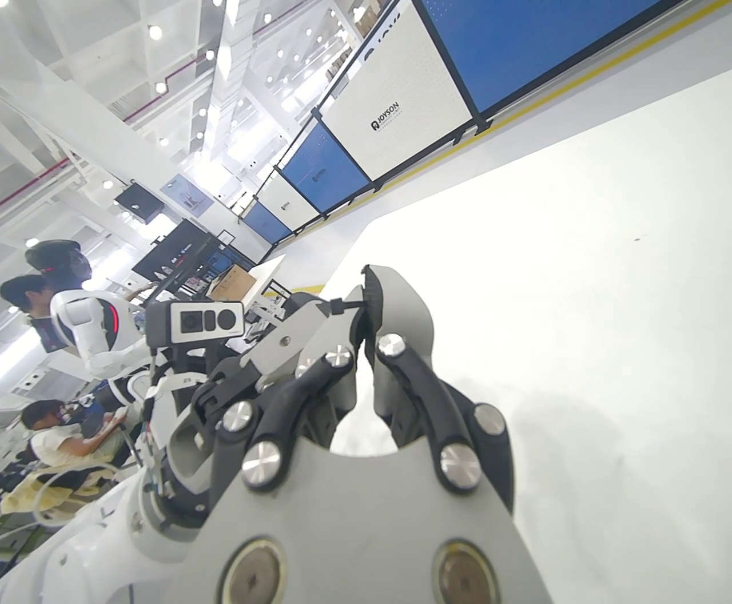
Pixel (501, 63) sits 178 centimeters from the camera.
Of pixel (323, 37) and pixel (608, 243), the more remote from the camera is pixel (323, 37).
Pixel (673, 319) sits 18 centimeters from the camera.
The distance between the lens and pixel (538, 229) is 31 centimeters.
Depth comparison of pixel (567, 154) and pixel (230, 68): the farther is pixel (230, 68).
